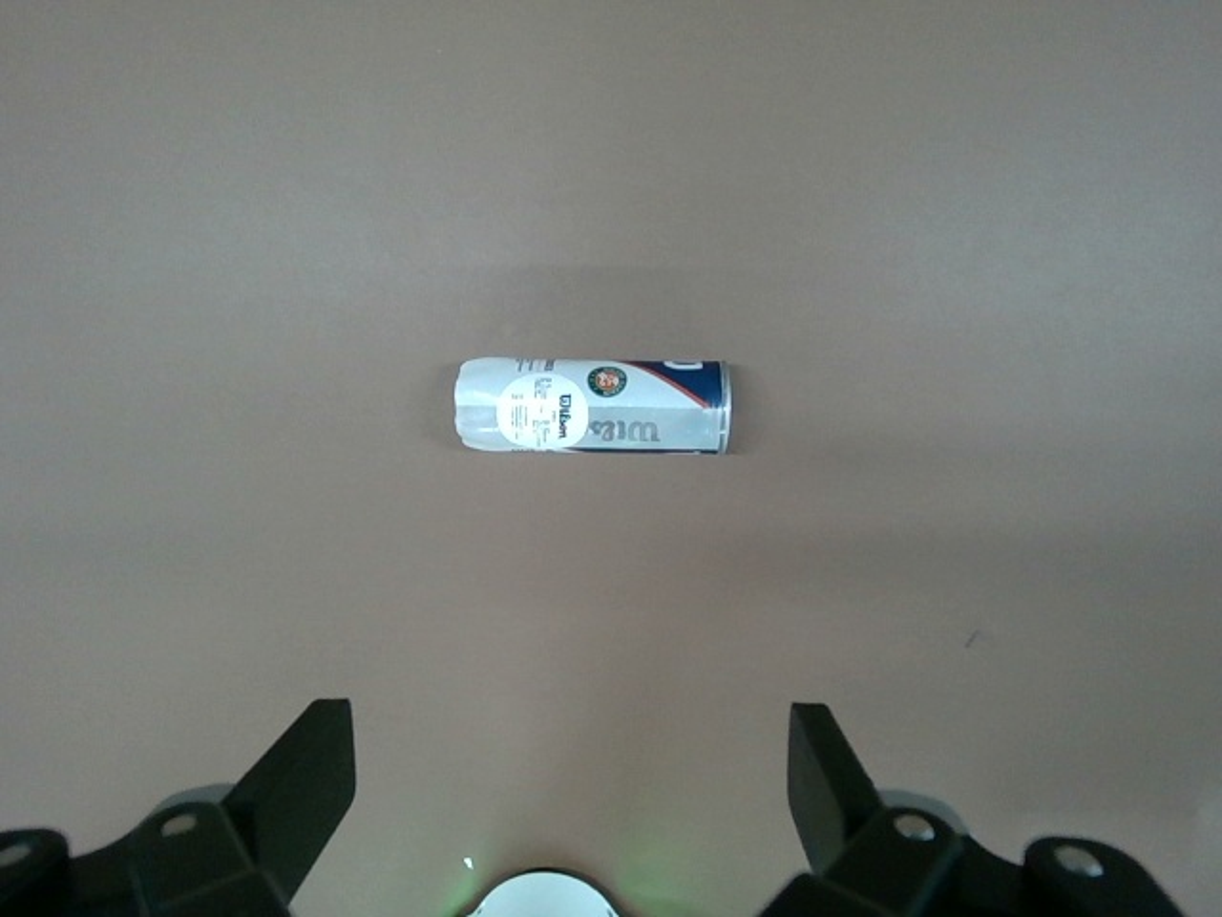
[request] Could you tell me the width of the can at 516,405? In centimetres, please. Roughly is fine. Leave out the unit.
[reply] 7
